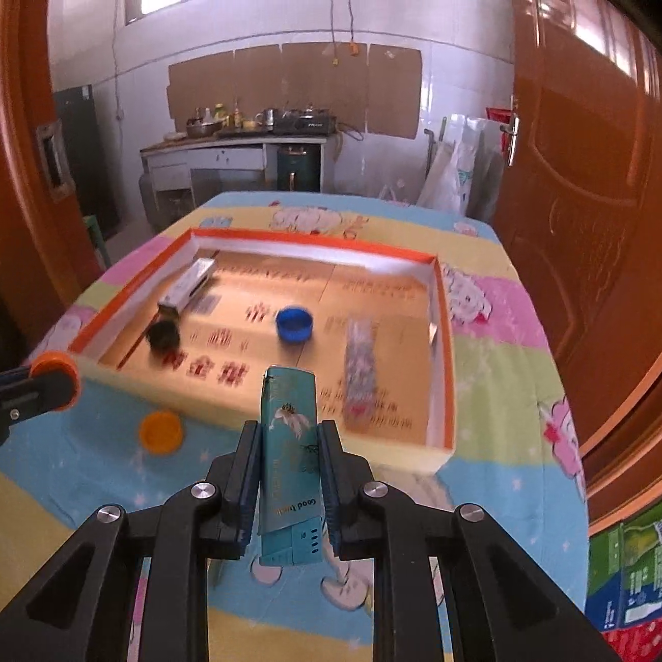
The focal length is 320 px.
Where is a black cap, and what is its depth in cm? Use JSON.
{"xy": [163, 334], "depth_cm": 25.5}
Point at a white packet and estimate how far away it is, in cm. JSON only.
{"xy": [189, 288], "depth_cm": 29.1}
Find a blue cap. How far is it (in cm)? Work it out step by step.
Pixel: (294, 325)
Edge pixels: (276, 325), (312, 325)
Span in the image = 312 - 276 = 36 px
Physical span ≈ 3.0 cm
Distance from the camera = focal length · physical span / span in the image = 320 · 3.0 / 36 = 26.7 cm
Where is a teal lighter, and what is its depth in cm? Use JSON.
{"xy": [291, 459], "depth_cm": 10.9}
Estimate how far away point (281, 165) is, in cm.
159.6
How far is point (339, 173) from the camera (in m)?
1.847
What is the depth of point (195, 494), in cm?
7.5
